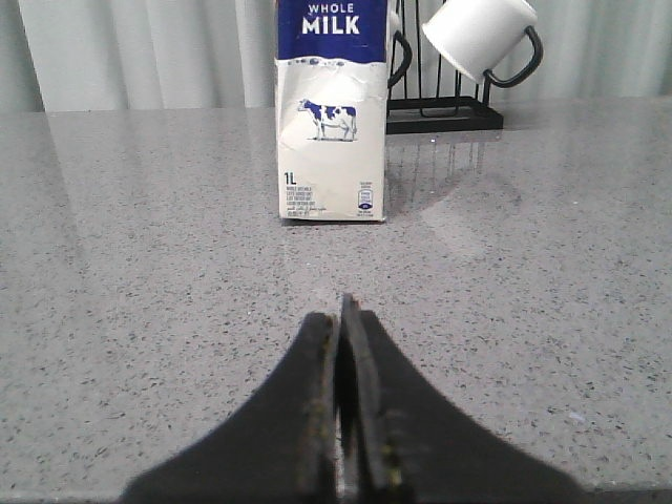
Relative to the camera, the spot at (24, 295) sits at a depth of 298 mm.
In this photo, of the spot at (68, 435) and the spot at (377, 60), the one closer to the camera is the spot at (68, 435).
For the spot at (507, 129) versus the spot at (412, 374), closer to the camera is the spot at (412, 374).
Measured from the camera, the spot at (403, 289) is 290 mm away.
The distance between the camera and the spot at (90, 483) comes out to 181 mm.
